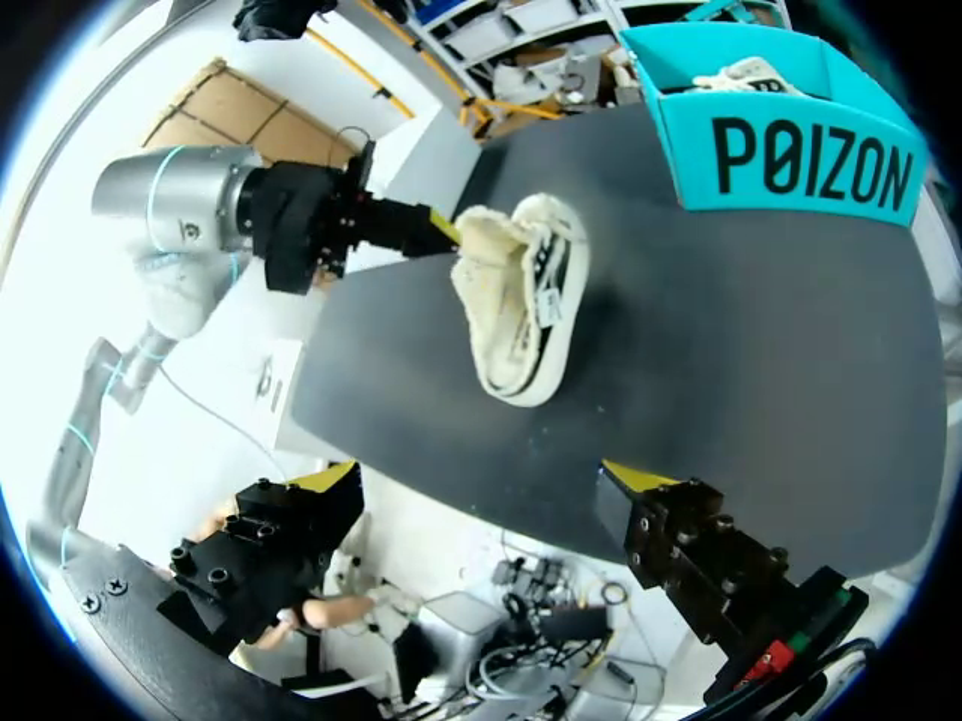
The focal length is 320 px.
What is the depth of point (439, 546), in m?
1.156
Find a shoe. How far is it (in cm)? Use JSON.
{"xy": [546, 256], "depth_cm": 29.7}
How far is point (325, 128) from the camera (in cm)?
123.4
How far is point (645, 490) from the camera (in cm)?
7.2
